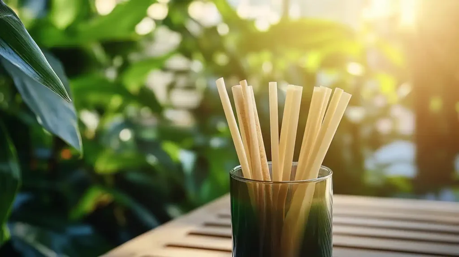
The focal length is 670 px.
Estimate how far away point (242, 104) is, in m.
0.505
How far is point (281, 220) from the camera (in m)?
0.497
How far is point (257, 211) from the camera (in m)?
0.504
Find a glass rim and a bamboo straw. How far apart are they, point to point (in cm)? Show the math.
Glass rim: at (283, 182), depth ≈ 49.2 cm
Bamboo straw: at (313, 172), depth ≈ 50.9 cm
Difference in the image plane ≈ 2.5 cm
Depth difference = 50.9 - 49.2 = 1.7 cm
Distance = √(difference in the image plane² + depth difference²) = √(2.5² + 1.7²) = 3.0 cm
